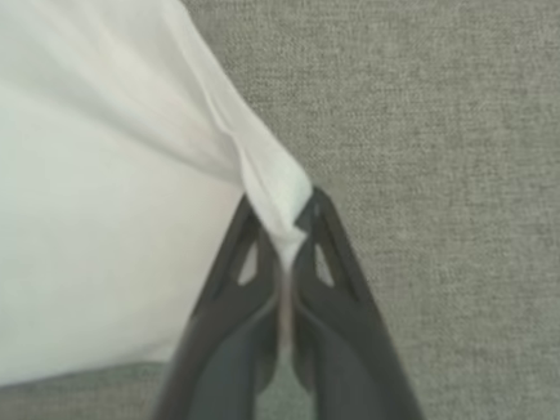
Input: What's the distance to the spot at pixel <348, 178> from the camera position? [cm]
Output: Looks like 15.3 centimetres.
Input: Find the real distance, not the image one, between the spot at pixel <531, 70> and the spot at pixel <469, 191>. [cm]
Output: That's roughly 3.8 centimetres.
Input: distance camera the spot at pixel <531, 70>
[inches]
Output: That's 6.4 inches.
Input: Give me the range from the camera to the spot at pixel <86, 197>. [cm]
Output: That's 14.0 centimetres.
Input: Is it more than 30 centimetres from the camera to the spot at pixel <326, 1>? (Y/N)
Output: N
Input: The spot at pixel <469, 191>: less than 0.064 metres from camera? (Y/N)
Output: N
